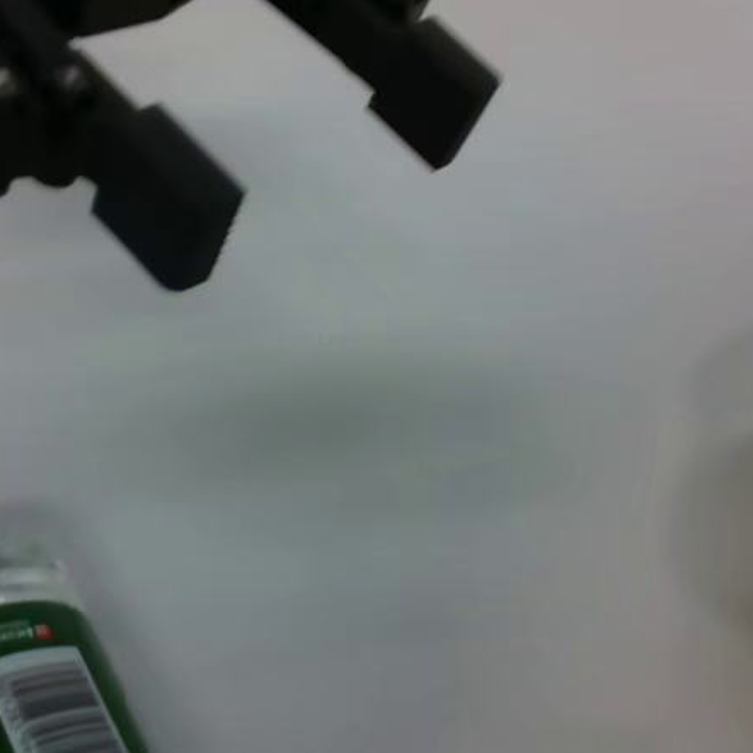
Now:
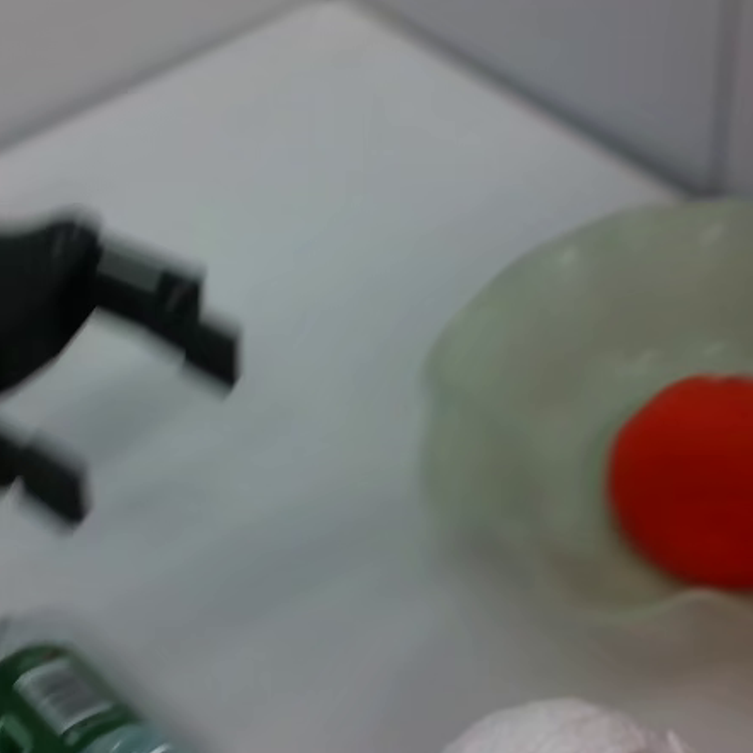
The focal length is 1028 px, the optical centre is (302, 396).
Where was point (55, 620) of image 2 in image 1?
[56, 530]
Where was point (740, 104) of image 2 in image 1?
out of view
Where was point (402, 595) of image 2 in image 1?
[622, 709]
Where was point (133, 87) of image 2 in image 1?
out of view
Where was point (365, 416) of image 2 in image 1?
[605, 391]
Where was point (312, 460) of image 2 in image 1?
[510, 429]
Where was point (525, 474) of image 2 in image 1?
out of view
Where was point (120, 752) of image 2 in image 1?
out of view
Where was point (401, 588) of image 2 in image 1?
[621, 696]
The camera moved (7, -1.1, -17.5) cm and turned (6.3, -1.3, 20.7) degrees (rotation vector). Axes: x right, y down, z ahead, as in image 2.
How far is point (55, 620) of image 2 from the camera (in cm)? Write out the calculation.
Match in image 1: (56, 530)
Lens distortion: small
Corrected for the turn = (56, 530) rotated by (-6.3, 1.3, -20.7) degrees = (159, 720)
Disparity in x = 159 - 55 = 104 px
Pixels from centre = 159 - 302 = -143 px
Depth = (focal length * move right - pixels from centre * move ahead) / disparity = (1028 * 7 - (-143) * (-17.5)) / 104 = (7196 - 2502.5) / 104 = 4693.5 / 104 = 45.1 cm
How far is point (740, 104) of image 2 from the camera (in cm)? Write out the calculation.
Match in image 1: out of view, so can't triangulate
Estimated depth ~ 48.8 cm
